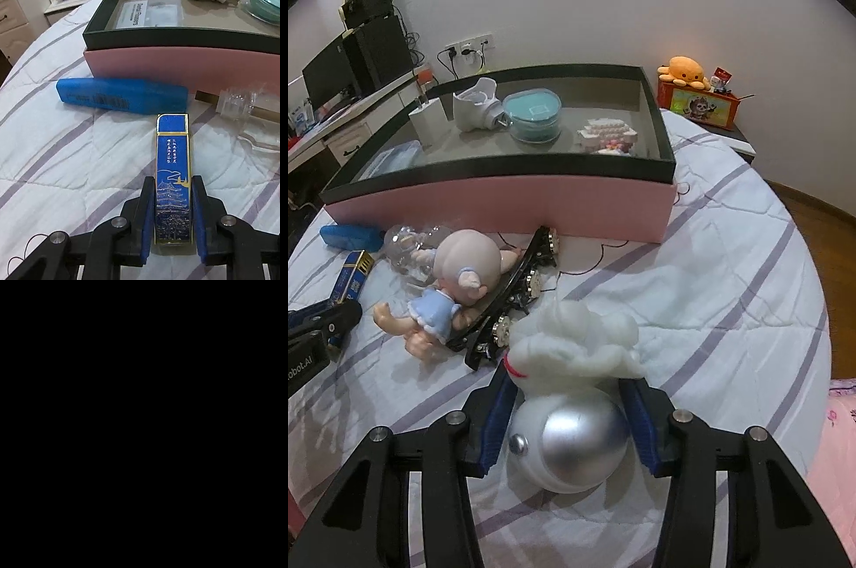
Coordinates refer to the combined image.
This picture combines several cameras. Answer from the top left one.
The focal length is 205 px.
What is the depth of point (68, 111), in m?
0.150
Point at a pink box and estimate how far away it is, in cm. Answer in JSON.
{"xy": [228, 71], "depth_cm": 13.2}
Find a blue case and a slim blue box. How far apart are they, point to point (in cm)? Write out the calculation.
Blue case: pixel (122, 96), depth: about 13.8 cm
Slim blue box: pixel (172, 173), depth: about 11.3 cm
Difference across the image: about 5.9 cm
Depth difference = 13.8 - 11.3 = 2.5 cm
Distance = sqrt(difference across the image^2 + depth difference^2) = sqrt(5.9^2 + 2.5^2) = 6.4 cm
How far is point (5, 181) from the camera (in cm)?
12.0
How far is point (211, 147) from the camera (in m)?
0.134
